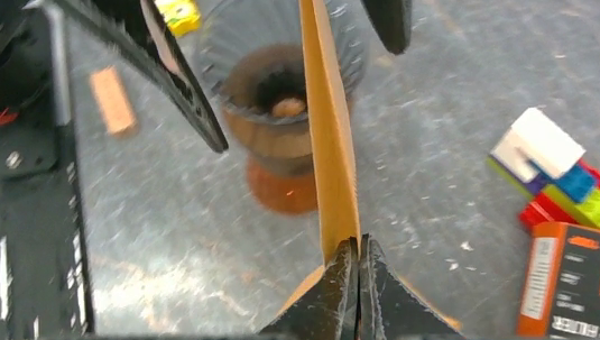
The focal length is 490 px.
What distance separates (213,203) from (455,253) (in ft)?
0.80

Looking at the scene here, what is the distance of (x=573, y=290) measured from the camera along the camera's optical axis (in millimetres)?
376

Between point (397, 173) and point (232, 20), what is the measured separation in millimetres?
238

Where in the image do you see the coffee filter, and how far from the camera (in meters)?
(329,147), 0.135 meters

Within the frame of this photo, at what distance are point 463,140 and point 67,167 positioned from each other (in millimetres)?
404

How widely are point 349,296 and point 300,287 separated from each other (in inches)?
14.22

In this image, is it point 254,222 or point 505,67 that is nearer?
point 254,222

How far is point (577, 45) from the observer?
0.57 m

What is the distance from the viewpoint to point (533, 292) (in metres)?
0.41

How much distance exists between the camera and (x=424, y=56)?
0.56m

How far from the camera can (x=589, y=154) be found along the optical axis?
0.51 meters

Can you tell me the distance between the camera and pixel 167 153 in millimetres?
513

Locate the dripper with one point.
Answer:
(251, 81)

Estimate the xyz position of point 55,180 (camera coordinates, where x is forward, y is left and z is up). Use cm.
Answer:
(50.1, 23.2, -1.1)

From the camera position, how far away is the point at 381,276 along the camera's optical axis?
0.355ft

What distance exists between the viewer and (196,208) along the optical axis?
488 millimetres

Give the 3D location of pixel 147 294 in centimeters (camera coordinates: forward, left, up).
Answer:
(45.5, 13.6, -11.3)

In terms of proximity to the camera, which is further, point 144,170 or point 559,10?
point 559,10

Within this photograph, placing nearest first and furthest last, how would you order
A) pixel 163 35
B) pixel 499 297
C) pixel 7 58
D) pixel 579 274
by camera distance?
pixel 163 35 < pixel 579 274 < pixel 499 297 < pixel 7 58
